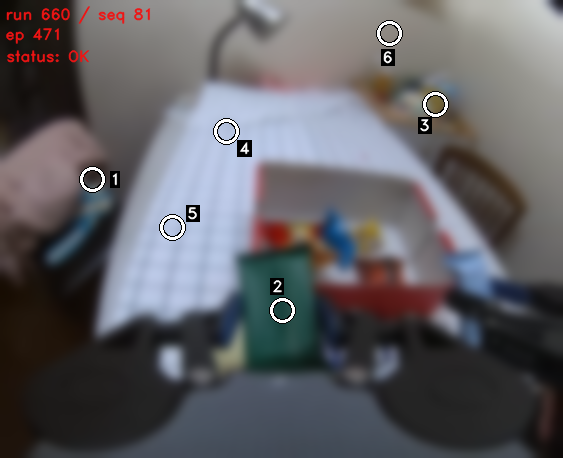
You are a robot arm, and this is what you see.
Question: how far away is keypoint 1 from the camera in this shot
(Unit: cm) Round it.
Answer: around 90 centimeters

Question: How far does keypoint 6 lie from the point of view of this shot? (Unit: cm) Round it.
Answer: around 88 centimeters

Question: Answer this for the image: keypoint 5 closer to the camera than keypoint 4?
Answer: yep

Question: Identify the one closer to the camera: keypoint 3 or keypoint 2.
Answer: keypoint 2

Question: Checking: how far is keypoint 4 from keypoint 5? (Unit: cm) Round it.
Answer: around 39 centimeters

